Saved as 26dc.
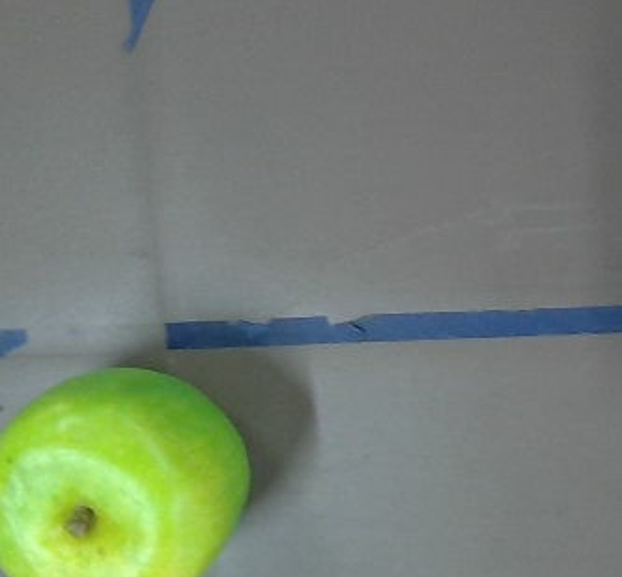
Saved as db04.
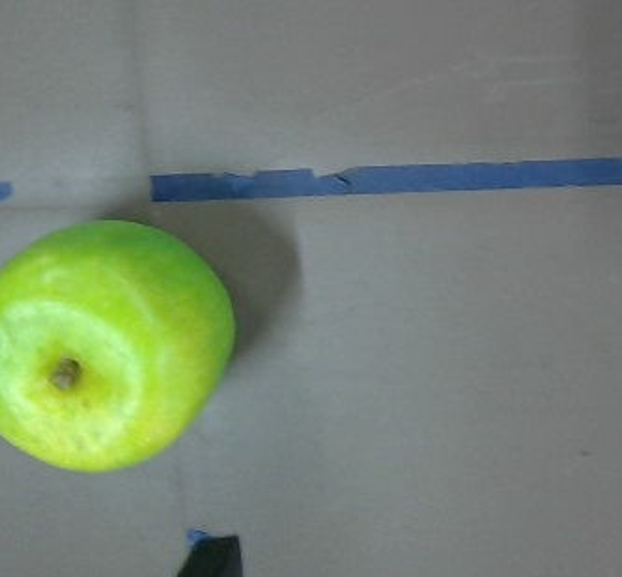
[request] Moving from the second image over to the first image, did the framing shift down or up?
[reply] up
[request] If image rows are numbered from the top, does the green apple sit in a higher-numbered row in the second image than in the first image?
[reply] no
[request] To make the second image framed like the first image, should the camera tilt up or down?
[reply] up
